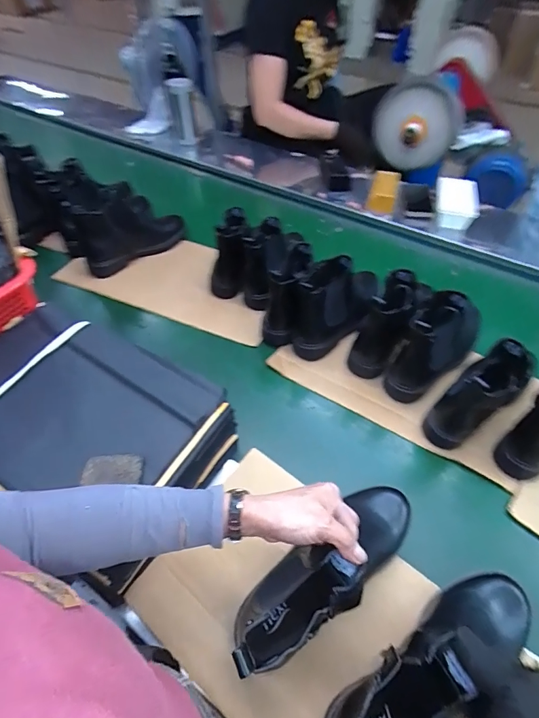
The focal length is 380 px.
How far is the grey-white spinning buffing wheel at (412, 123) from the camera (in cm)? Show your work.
Edge pixels: (418, 75), (418, 169)
Real size ≈ 30.3 cm
Apparent size = 169 − 75 = 94 px
Depth = focal length × real size / apparent size = 380 × 30.3 / 94 = 122.5 cm
